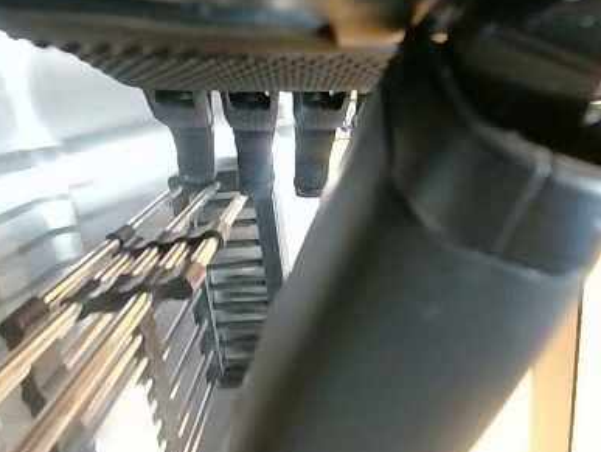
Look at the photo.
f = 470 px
Q: Determine whether point x=250, y=70 or point x=38, y=8 is closer to the camera. Reply in plain English.
A: That would be point x=38, y=8.
Q: Estimate how far from the lens point x=600, y=41 is. Reply in plain English.
A: The depth is 4.9cm.
Q: distance camera point x=266, y=372
Reply in plain English.
A: The camera is 6.4cm from point x=266, y=372.
Q: What's the z-distance of point x=280, y=440 from the camera? Reply in plain English.
A: Close to 6.2cm.
Q: Distance of point x=292, y=281 from the lens? Reply in plain English.
A: It's about 6.4cm away.
Q: What depth would a depth sensor at the camera report for point x=319, y=418? Reply in plain English.
A: 5.8cm.
Q: In three-dimensional space, how far apart are point x=600, y=41 and point x=250, y=70? Reply in plain English.
A: roughly 5.2cm
